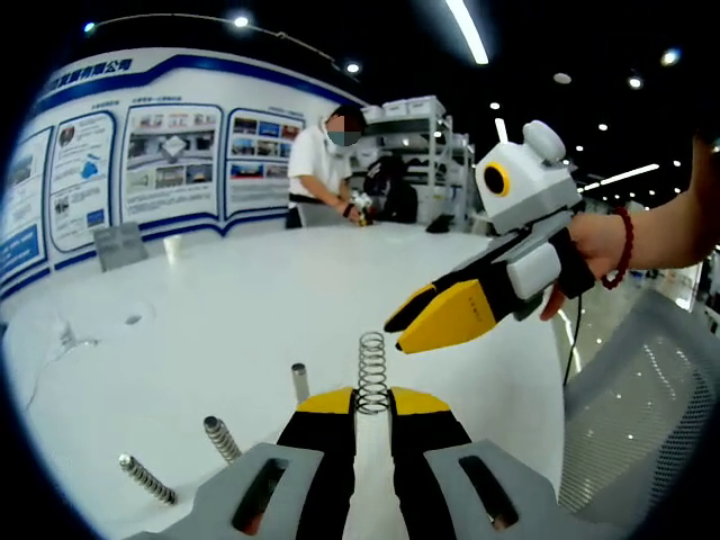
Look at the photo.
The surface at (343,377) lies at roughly 9.5 inches from the camera.
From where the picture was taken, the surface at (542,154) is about 4.7 inches away.
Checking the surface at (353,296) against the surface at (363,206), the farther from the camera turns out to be the surface at (363,206).
